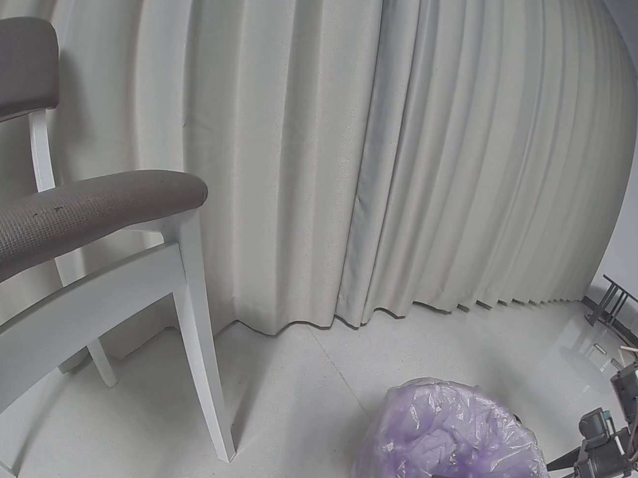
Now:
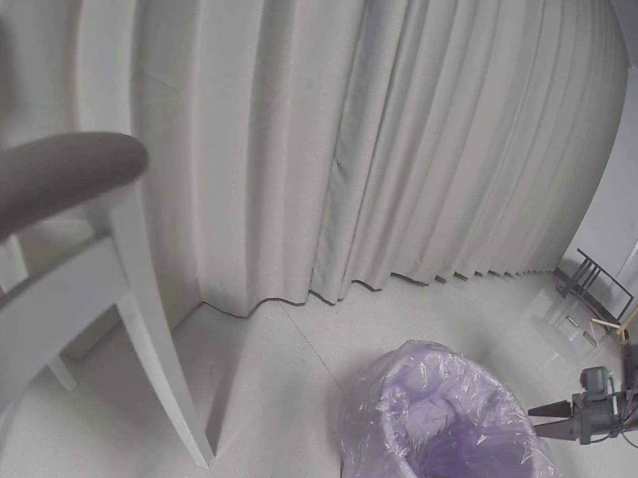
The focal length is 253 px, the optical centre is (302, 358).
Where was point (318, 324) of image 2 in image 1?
[341, 346]
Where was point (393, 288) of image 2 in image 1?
[416, 316]
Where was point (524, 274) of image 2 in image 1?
[550, 303]
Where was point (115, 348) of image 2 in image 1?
[155, 353]
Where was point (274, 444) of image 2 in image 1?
[292, 448]
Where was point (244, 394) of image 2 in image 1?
[268, 402]
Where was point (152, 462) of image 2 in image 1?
[177, 453]
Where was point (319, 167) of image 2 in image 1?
[343, 203]
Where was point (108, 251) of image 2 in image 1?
[174, 253]
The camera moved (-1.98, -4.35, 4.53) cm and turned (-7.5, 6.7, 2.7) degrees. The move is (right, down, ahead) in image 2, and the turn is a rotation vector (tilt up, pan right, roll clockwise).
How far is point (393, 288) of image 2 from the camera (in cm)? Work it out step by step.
Same point in image 1: (416, 316)
Lens distortion: too large to triangulate
Depth by eye ≈ 92.3 cm
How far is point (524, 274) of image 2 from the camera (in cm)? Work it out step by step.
Same point in image 1: (550, 303)
Lens distortion: too large to triangulate
Depth by eye ≈ 158.9 cm
